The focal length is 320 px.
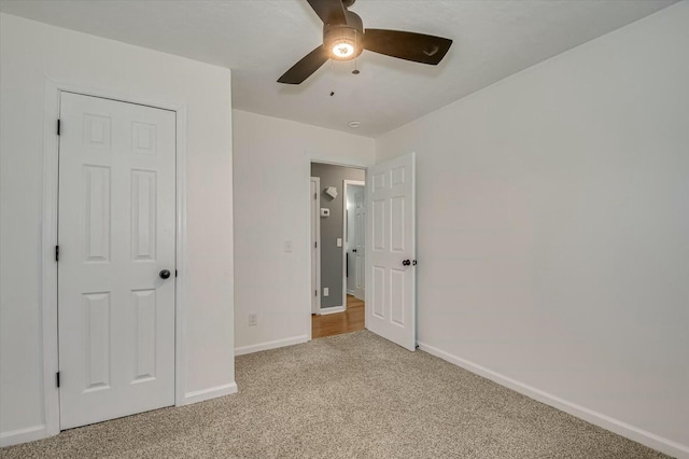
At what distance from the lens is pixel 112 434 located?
191cm

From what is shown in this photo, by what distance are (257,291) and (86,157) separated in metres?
1.86

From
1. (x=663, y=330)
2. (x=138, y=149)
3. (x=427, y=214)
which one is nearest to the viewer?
(x=663, y=330)

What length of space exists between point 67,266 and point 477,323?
3050 mm

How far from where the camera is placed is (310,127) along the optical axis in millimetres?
3635

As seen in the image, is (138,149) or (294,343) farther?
(294,343)

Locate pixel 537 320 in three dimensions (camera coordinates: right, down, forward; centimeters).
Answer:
(142, 67, 234)

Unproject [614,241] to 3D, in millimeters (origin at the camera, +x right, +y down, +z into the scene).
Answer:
(1656, 76, 1949)

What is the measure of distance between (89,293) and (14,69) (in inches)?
53.9

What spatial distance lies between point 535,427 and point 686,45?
232cm

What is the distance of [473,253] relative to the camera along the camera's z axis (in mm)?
2832

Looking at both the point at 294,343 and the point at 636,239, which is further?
the point at 294,343

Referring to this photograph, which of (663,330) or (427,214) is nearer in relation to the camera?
(663,330)

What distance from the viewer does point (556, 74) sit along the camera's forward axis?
222 cm

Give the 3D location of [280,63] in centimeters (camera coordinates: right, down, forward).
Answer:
(-47, -121, 231)

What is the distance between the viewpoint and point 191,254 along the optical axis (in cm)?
228

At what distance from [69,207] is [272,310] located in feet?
6.51

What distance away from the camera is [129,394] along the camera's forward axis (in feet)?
6.89

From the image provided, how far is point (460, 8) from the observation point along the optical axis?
5.67 ft

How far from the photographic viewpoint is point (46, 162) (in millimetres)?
1893

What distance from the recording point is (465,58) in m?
2.24

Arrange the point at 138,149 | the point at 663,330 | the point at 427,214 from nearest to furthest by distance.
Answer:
the point at 663,330 → the point at 138,149 → the point at 427,214

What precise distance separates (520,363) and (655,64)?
2.11m
